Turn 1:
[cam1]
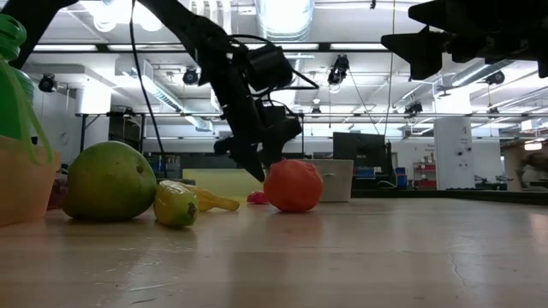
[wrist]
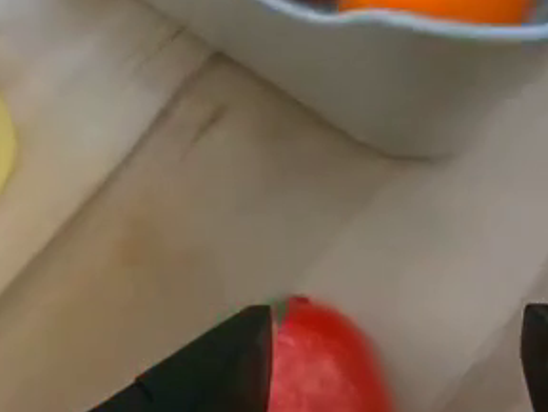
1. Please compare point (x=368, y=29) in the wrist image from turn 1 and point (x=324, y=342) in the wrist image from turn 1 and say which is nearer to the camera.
Point (x=368, y=29) in the wrist image from turn 1
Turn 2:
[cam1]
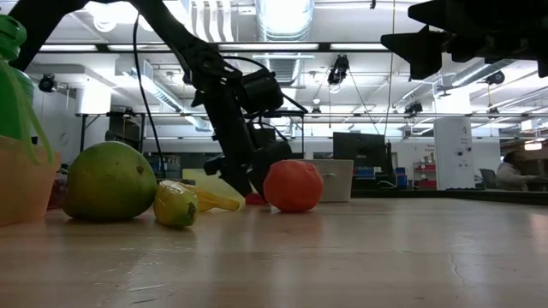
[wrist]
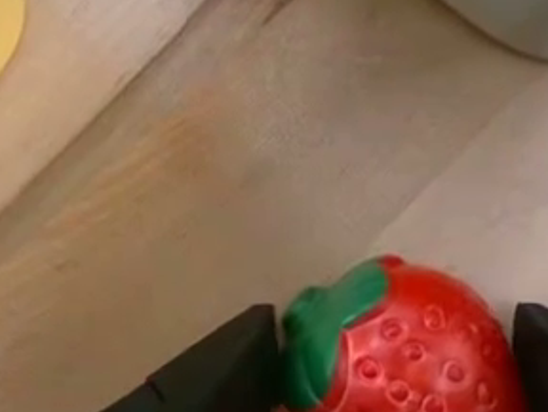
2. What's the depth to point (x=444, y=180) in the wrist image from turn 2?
112 millimetres
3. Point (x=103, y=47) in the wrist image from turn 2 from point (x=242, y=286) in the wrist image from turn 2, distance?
52 millimetres
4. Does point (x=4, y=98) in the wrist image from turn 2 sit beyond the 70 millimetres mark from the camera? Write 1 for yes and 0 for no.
1
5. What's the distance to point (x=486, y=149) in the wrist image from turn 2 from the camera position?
112 millimetres
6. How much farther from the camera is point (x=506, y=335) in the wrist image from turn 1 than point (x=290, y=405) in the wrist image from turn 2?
46 millimetres
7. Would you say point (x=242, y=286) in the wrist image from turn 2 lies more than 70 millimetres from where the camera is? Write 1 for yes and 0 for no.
1
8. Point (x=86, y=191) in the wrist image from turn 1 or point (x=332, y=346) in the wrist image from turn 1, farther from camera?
Point (x=86, y=191) in the wrist image from turn 1
